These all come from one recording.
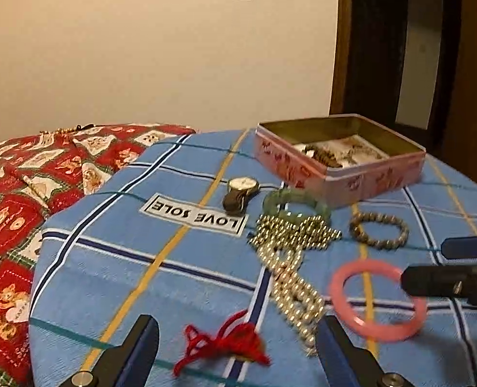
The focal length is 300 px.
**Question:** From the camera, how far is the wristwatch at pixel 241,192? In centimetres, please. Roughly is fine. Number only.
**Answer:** 31

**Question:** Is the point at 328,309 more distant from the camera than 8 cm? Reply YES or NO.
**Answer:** YES

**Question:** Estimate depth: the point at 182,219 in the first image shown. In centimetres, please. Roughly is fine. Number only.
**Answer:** 28

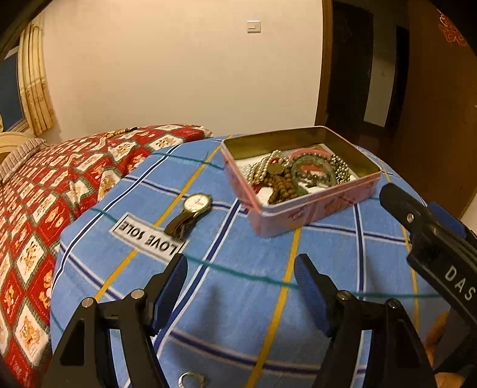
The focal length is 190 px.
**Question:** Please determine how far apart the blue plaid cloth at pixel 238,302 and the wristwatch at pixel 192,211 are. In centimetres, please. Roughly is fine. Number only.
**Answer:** 12

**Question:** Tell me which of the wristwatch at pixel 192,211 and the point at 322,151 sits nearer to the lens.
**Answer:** wristwatch at pixel 192,211

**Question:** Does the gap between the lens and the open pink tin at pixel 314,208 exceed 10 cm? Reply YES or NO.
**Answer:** YES

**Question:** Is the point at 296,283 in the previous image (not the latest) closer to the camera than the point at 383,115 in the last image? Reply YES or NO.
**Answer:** YES

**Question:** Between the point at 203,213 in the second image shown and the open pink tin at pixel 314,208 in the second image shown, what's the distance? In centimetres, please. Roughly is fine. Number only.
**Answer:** 13

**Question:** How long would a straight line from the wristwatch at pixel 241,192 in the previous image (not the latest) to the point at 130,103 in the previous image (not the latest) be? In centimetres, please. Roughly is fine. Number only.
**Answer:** 141

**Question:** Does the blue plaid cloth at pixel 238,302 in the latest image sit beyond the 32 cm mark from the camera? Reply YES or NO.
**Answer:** NO

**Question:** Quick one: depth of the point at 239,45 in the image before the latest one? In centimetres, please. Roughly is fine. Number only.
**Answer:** 132

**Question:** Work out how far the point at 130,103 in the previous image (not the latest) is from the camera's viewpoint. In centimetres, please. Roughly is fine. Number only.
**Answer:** 149

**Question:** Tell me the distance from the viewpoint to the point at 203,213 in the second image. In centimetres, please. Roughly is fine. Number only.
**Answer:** 23

